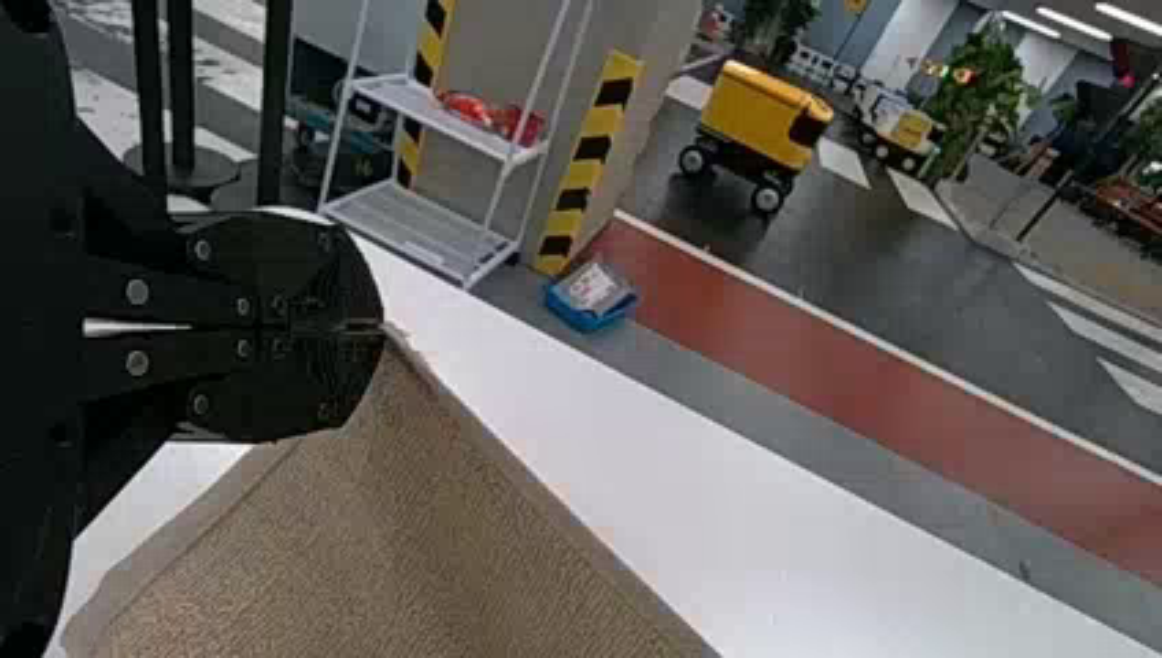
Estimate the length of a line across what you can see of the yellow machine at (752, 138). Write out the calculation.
Physical size ≈ 71.1 cm
Edges: (703, 112), (804, 167)
Size in pixels = √((804 − 703)² + (167 − 112)²) = 115 px
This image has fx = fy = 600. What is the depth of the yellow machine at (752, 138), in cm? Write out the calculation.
Distance from the camera = focal length × physical size ÷ size in pixels = 600 × 71.1 ÷ 115 = 371.0 cm
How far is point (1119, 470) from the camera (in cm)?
258.5
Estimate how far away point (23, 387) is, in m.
0.095
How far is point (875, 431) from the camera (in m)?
2.130
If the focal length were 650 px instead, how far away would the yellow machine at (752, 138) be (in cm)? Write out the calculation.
Distance from the camera = focal length × physical size ÷ size in pixels = 650 × 71.1 ÷ 115 = 401.9 cm
